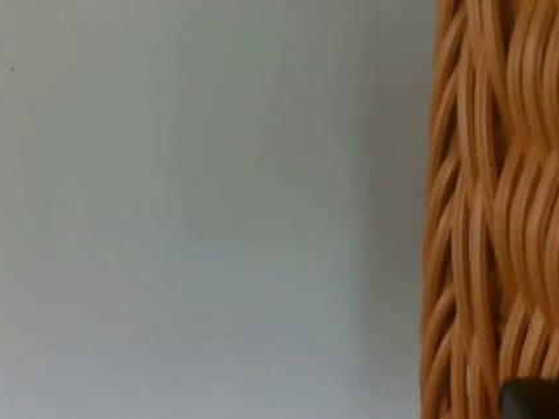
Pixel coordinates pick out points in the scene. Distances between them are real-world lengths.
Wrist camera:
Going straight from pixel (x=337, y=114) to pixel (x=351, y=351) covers 4 inches.
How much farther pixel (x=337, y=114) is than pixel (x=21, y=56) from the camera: 2 inches.
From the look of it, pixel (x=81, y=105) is 11 inches from the camera.
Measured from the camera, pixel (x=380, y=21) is 13 inches away.
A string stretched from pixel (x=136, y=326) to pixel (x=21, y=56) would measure 4 inches.
